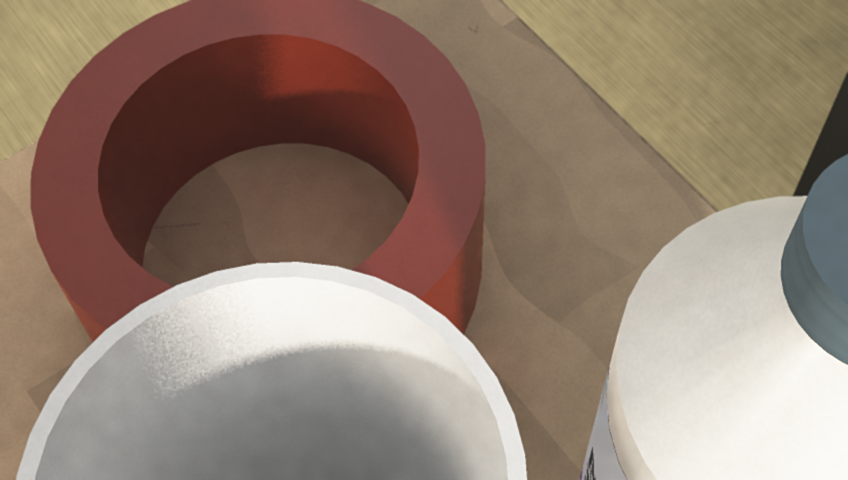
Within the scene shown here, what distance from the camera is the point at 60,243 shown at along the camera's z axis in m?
0.282

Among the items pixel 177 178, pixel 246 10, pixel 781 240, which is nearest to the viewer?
pixel 781 240

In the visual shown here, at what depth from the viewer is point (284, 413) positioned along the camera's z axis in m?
0.251

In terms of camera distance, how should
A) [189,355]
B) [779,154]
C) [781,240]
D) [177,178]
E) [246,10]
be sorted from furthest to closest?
[779,154]
[177,178]
[246,10]
[189,355]
[781,240]

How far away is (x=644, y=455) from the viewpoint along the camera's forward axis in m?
0.196

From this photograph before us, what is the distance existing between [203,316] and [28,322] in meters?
0.126

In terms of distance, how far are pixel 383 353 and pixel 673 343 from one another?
0.056 m

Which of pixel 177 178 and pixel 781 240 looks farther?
pixel 177 178

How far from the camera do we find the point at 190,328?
219mm

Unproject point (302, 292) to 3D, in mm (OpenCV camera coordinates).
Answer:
(-21, 9, 218)

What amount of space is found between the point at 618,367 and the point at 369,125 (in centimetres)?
14.5

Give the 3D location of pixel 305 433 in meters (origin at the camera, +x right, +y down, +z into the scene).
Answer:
(-0.025, 0.040, 0.259)

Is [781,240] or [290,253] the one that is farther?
[290,253]

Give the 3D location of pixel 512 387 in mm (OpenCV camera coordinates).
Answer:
(22, 37, 313)

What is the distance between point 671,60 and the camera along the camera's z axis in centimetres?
115.5

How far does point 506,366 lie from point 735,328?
13.5 cm

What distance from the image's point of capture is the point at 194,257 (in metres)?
0.335

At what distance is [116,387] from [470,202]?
0.101 meters

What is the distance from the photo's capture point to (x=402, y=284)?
0.275 metres

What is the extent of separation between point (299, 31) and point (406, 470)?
0.387 feet

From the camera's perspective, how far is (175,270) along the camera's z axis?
0.333 m

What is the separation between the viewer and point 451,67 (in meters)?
0.305

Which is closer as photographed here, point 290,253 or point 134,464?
point 134,464
